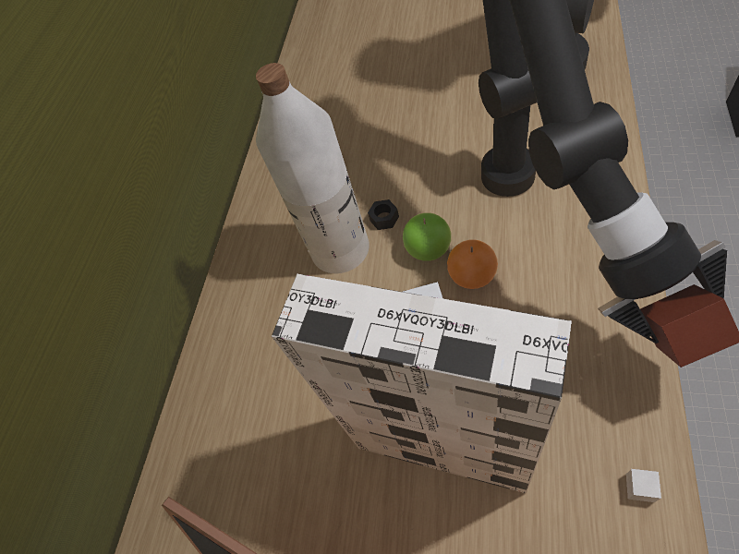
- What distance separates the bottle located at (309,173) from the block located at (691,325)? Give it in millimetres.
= 410
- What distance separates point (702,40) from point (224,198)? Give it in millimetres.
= 2108
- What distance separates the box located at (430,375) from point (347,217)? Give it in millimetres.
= 374
